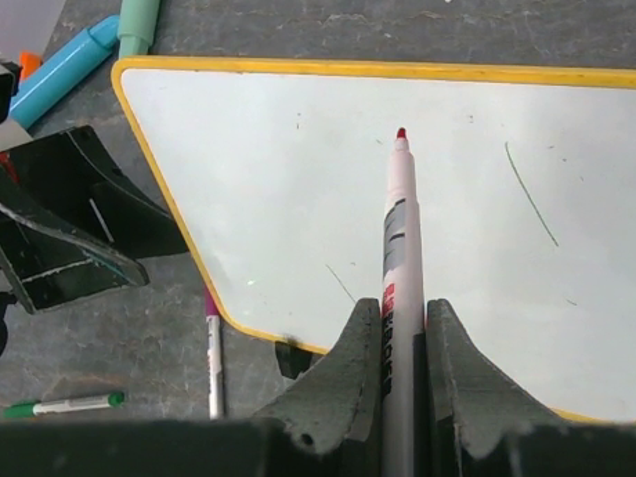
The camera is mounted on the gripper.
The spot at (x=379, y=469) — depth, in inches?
3.6 inches

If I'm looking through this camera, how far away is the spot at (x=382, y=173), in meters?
0.292 meters

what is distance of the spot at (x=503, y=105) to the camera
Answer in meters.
0.233 meters

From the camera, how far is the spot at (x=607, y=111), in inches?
8.3 inches

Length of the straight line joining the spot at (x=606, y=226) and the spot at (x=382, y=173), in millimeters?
108 millimeters

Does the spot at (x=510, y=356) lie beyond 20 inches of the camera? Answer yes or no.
no

